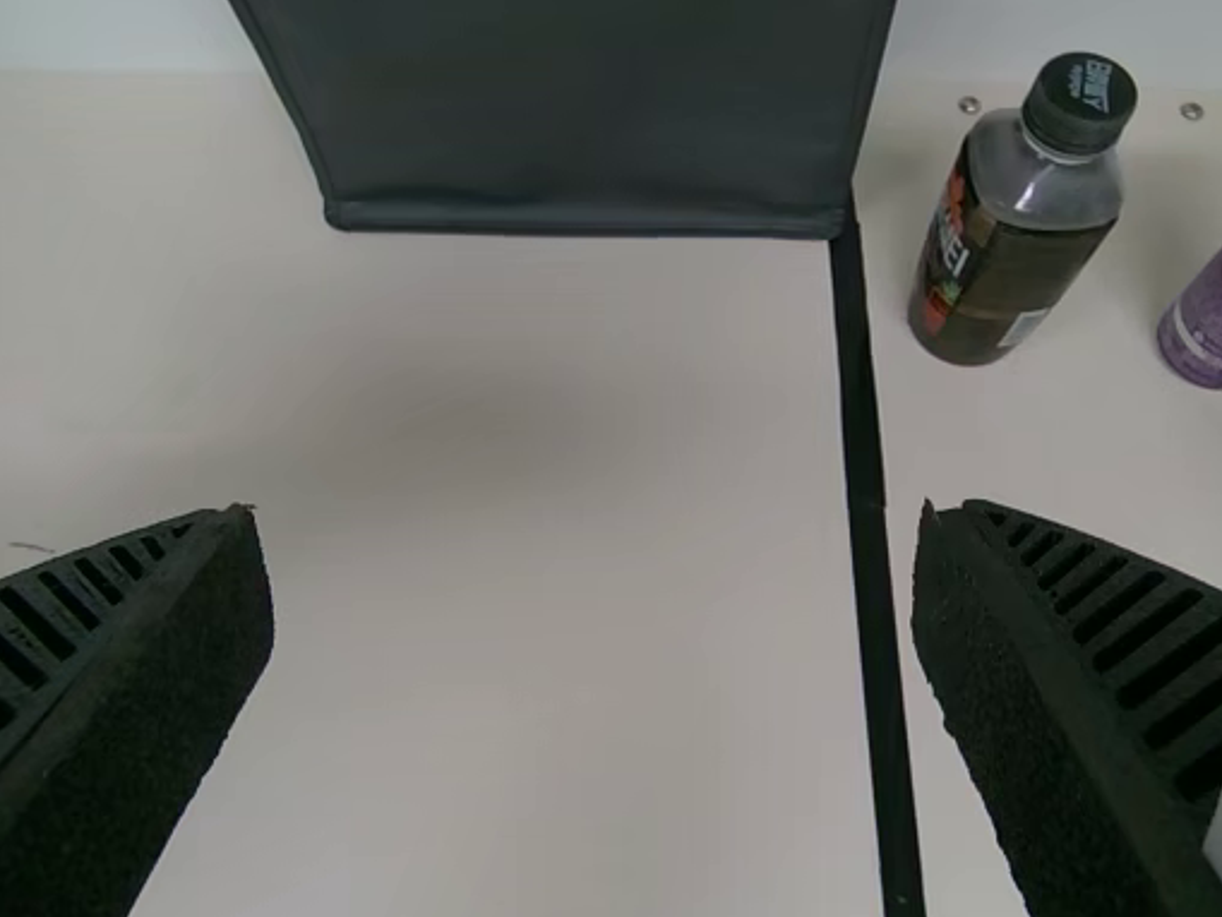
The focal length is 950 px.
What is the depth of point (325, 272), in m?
0.531
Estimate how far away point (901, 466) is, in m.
0.486
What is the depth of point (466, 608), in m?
0.448
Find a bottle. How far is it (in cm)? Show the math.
Pixel: (1028, 205)
Opposite edges: (948, 178), (1102, 239)
Size in pixels = sqrt((1102 - 948)^2 + (239 - 178)^2) = 166 px
Physical size ≈ 7.3 cm
Distance = focal length * physical size / size in pixels = 950 * 7.3 / 166 = 41.8 cm
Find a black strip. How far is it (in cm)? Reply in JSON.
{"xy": [853, 327], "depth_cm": 52.2}
